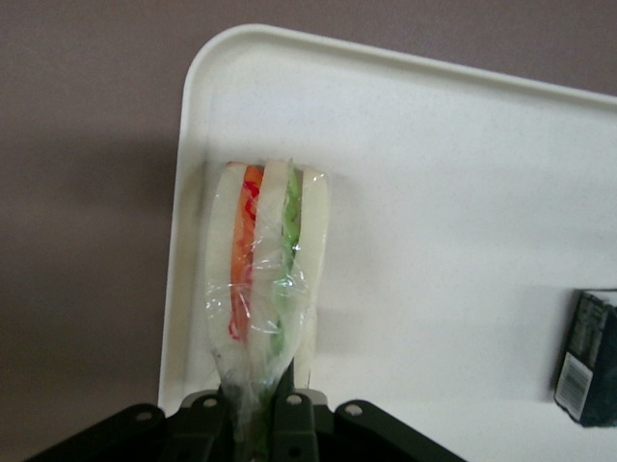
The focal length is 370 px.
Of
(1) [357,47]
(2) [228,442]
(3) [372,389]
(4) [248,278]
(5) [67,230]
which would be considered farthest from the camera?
(3) [372,389]

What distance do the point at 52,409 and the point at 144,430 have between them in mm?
184

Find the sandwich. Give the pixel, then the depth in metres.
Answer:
(265, 260), 0.139 metres

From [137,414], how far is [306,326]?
0.062m

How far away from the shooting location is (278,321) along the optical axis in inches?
5.19

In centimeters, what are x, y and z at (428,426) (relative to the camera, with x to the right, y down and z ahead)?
(7.4, 12.1, 23.6)

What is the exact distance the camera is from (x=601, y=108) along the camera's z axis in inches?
7.65

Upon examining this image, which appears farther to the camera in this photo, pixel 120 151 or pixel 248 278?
pixel 120 151

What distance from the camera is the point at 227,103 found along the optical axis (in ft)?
0.611

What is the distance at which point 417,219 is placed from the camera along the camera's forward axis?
203 mm

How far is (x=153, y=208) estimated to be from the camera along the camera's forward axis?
0.661 ft

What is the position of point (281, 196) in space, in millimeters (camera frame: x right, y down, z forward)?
(-12, -16, 149)

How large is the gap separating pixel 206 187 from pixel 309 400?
0.415ft

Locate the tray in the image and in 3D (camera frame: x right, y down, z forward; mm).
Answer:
(434,192), at (66, -23, 200)

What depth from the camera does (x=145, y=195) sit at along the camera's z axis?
0.654 feet

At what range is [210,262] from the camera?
0.148m

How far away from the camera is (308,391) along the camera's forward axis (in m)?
0.124

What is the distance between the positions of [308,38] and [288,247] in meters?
0.105

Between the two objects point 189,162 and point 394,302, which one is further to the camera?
point 394,302
